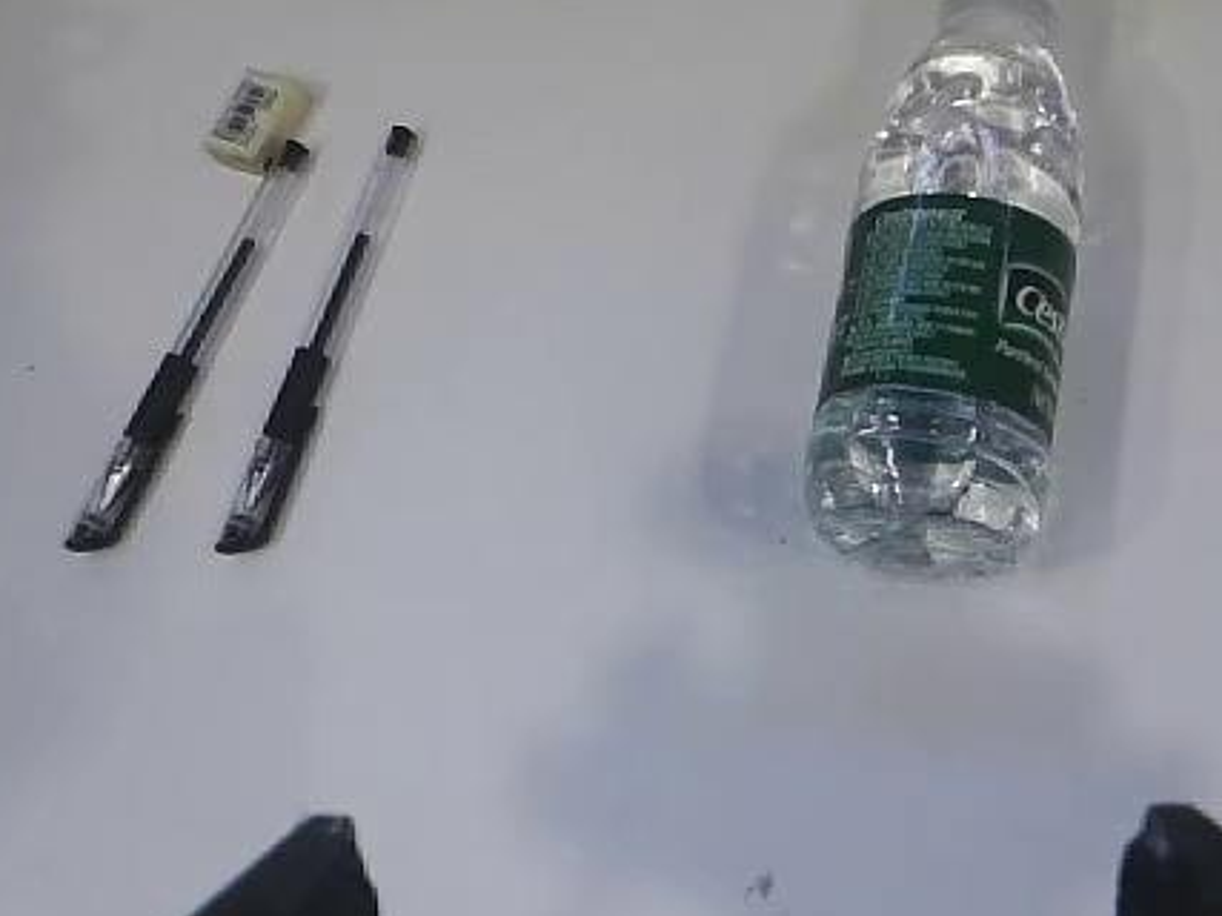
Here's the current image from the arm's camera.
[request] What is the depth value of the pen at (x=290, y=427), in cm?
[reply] approx. 43.0 centimetres
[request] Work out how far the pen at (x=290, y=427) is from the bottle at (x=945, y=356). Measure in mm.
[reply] approx. 211 millimetres
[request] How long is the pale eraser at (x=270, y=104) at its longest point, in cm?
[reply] approx. 3.6 centimetres
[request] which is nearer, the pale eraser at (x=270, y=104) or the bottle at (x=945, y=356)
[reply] the bottle
